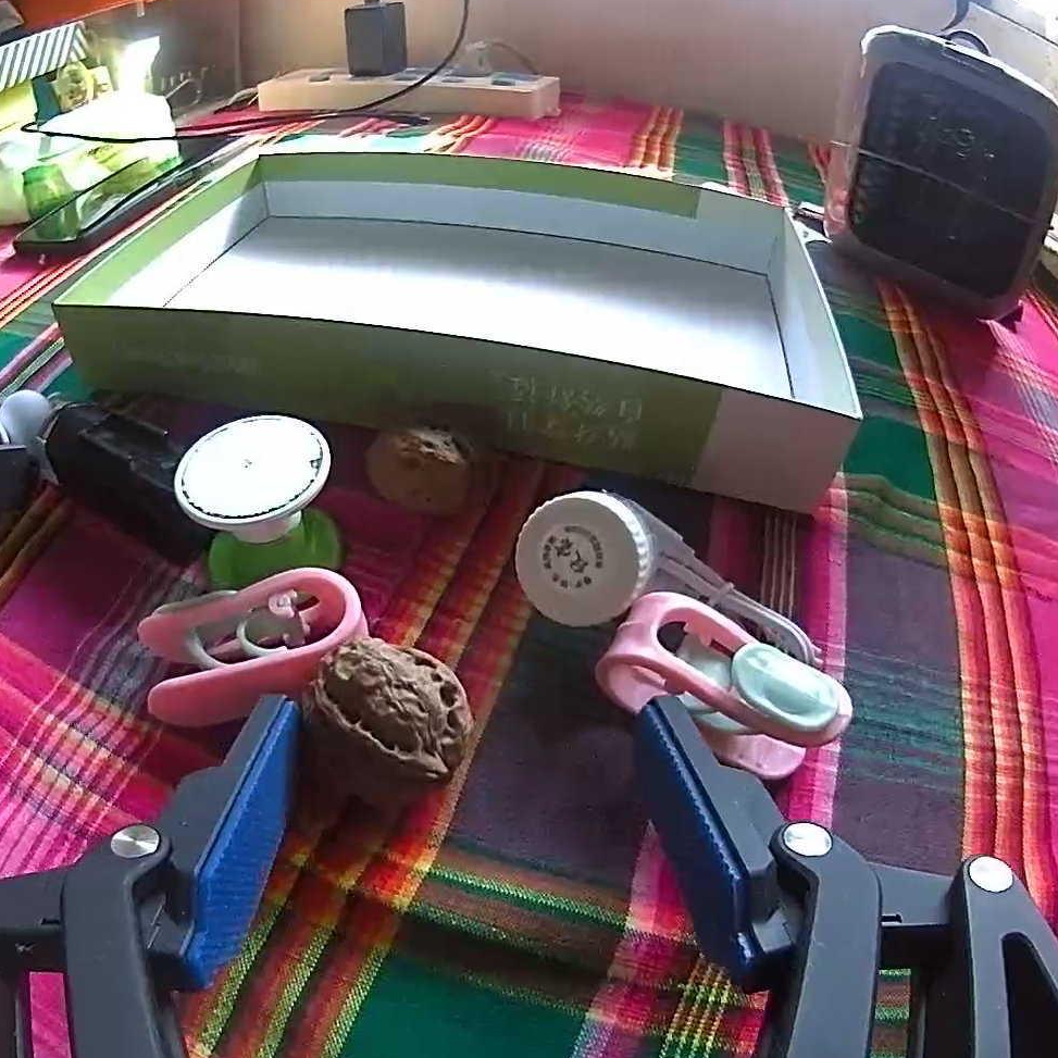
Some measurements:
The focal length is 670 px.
Can you confirm whether the white cap @ (585, 552) is wider than 6 centimeters?
Answer:
No.
To reach the plaid cloth @ (470, 1009) in this image, which way should the white cap @ (585, 552) go vertically?
Answer:
Down.
Which direction in the image, down or up, should the plaid cloth @ (470, 1009) be moved toward the green-and-white box @ (590, 318)?
Answer:
Up.
Against the green-and-white box @ (590, 318), is the white cap @ (585, 552) farther from or nearer to the camera? Reply farther or closer.
Answer:
Closer.
The plaid cloth @ (470, 1009) doesn't move, so does the green-and-white box @ (590, 318) have to travel farther from the camera or closer to the camera to get to it?
Answer:
Closer.
